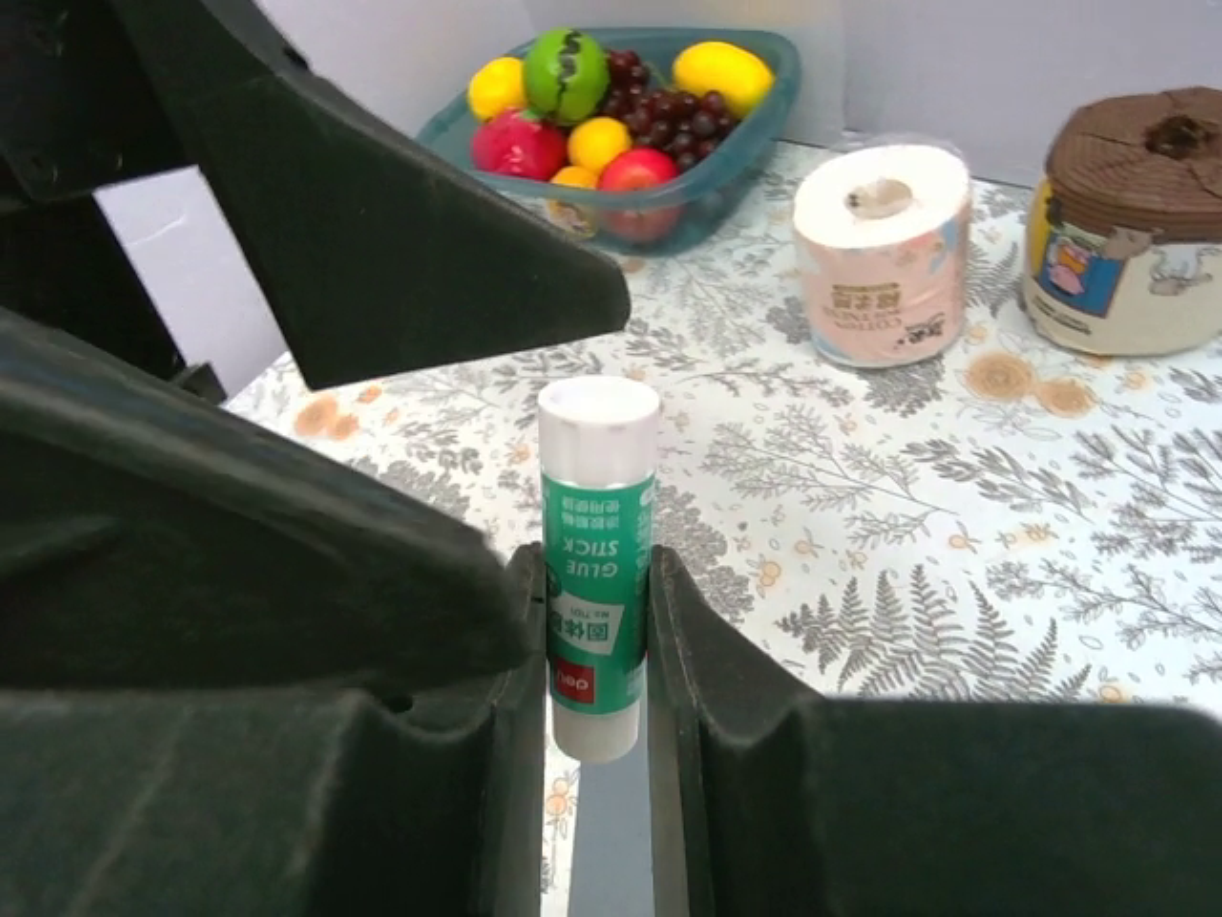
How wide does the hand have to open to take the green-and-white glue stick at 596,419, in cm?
~1.7 cm.

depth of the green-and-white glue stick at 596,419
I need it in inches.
~4.5 in.

